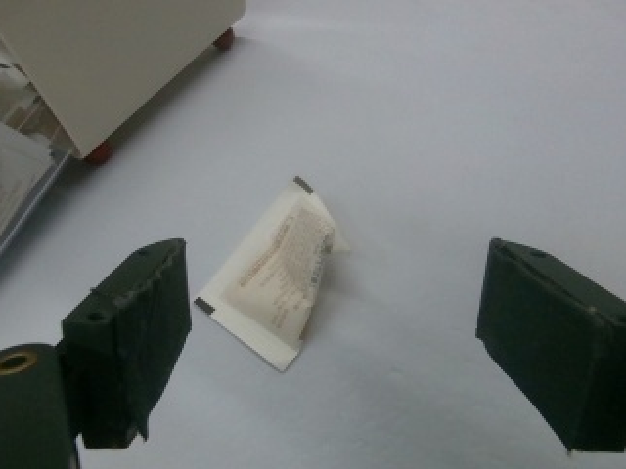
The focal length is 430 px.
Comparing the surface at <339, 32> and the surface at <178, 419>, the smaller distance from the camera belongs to the surface at <178, 419>.
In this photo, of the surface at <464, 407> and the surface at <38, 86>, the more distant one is the surface at <38, 86>.
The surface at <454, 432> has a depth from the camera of 135 millimeters.
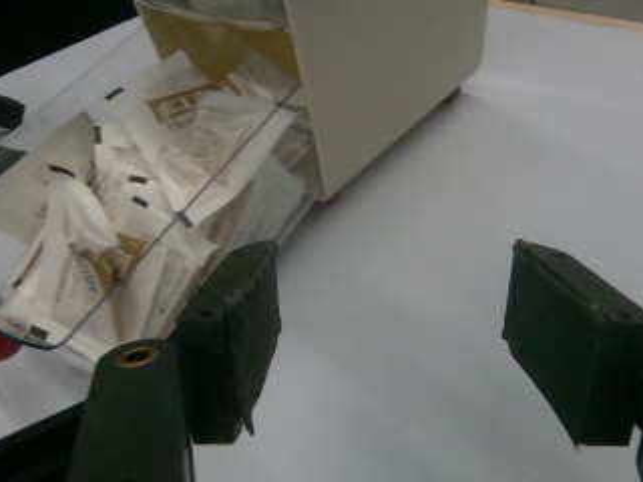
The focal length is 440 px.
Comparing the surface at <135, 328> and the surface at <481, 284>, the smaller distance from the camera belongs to the surface at <135, 328>.
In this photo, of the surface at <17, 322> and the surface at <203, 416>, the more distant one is the surface at <17, 322>.
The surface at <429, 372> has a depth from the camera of 172 millimeters.
